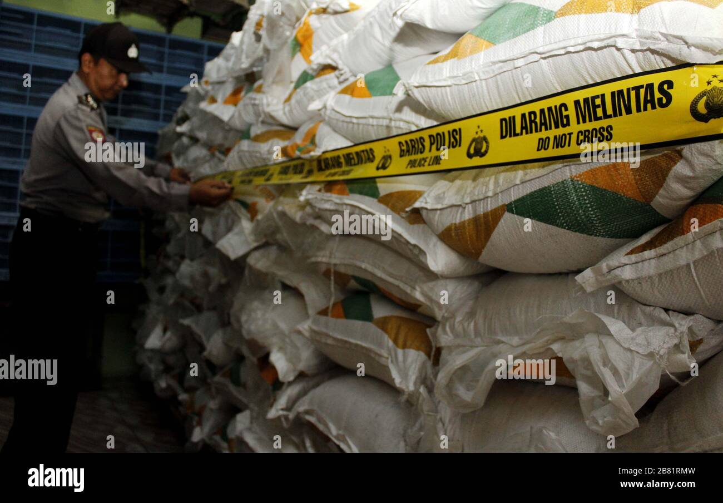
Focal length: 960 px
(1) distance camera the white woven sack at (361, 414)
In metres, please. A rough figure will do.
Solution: Estimated at 2.76 metres.
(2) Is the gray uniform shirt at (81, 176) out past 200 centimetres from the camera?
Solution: yes
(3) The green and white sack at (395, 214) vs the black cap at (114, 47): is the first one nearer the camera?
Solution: yes
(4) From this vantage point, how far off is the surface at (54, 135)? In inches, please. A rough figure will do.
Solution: Around 132 inches.
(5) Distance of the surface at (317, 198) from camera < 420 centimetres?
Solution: yes
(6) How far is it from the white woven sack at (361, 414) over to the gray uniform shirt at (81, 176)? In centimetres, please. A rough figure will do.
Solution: 140 centimetres or so.
